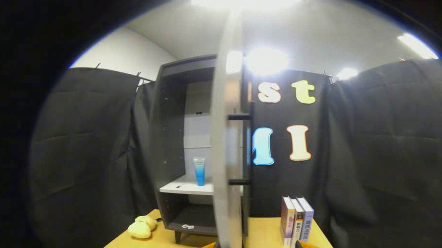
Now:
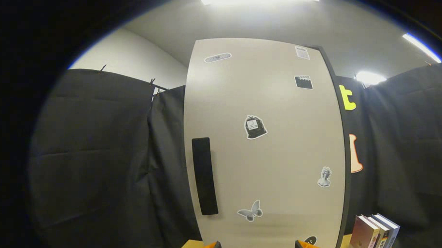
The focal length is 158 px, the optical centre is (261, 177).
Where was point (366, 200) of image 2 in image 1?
[311, 187]
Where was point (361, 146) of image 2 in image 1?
[313, 137]
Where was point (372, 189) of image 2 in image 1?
[323, 179]
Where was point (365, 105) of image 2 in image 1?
[326, 99]
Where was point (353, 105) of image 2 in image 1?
[312, 99]
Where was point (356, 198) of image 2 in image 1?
[302, 185]
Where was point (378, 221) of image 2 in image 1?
[298, 204]
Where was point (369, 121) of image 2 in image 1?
[328, 114]
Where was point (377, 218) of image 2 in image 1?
[298, 201]
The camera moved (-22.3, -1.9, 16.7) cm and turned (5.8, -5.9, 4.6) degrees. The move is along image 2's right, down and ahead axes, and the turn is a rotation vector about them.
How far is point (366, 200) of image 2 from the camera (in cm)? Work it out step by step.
Same point in image 1: (311, 187)
Lens distortion: too large to triangulate
Depth by eye ≈ 96.2 cm
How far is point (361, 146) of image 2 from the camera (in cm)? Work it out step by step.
Same point in image 1: (313, 137)
Lens distortion: too large to triangulate
Depth by eye ≈ 94.8 cm
